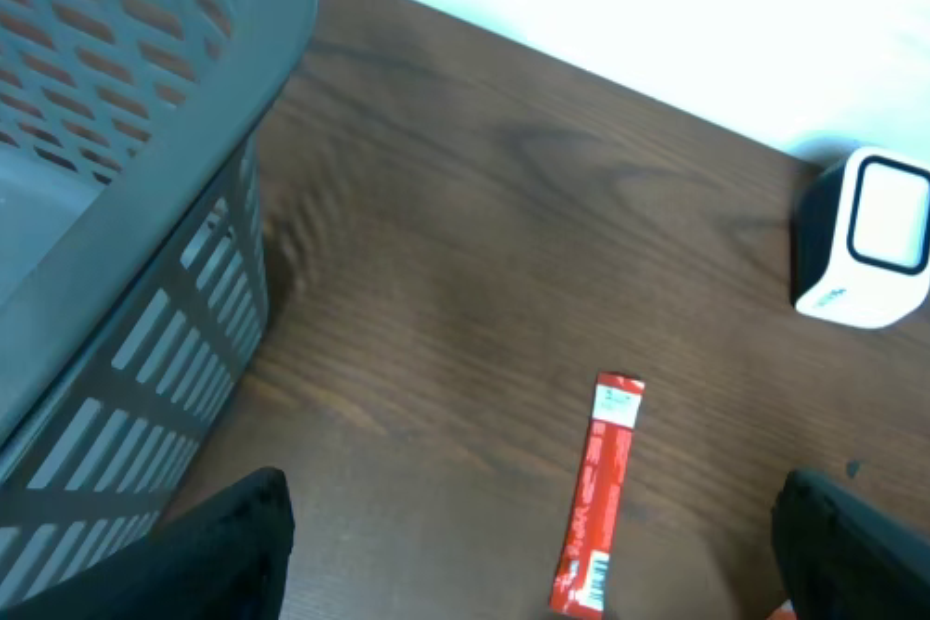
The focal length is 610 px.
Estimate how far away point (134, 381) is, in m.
0.220
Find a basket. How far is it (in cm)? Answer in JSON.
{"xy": [116, 54], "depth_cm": 24.7}
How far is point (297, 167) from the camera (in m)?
0.440
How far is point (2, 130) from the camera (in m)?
0.342
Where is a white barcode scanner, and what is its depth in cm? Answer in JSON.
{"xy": [867, 212], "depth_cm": 45.4}
